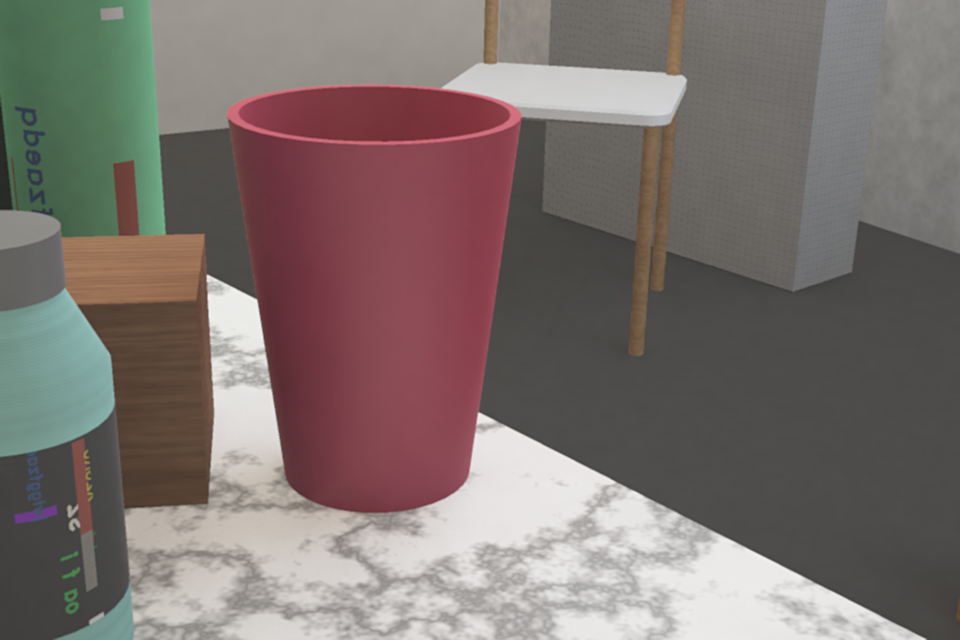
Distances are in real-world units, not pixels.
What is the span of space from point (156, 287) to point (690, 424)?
182.5 centimetres

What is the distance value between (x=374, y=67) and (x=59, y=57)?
400.7cm

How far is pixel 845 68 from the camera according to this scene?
263.5cm

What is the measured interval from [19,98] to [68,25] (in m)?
0.032

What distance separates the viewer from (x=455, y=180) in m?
0.327

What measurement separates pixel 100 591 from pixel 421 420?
0.103 m

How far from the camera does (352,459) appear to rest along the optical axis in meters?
0.357

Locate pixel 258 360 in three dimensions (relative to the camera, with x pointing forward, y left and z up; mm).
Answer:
(468, 81, -15)

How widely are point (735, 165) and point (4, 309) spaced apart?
2631 mm

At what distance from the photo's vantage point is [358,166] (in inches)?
12.49

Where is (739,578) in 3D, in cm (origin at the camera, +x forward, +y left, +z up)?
(33.7, -6.8, -6.8)

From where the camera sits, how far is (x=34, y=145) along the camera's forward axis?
0.439 metres

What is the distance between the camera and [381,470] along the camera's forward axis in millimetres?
358

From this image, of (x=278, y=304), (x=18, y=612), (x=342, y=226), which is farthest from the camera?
(x=278, y=304)

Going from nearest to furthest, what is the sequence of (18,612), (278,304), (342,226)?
(18,612) → (342,226) → (278,304)

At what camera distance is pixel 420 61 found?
14.566ft

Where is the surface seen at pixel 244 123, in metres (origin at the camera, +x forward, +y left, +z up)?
(0.334, 0.062, 0.051)

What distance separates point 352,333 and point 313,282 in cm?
1.7

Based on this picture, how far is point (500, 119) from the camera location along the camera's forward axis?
36.5cm

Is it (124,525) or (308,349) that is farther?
(308,349)

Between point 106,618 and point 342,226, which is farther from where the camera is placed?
point 342,226

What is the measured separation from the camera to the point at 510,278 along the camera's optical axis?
279.5 centimetres
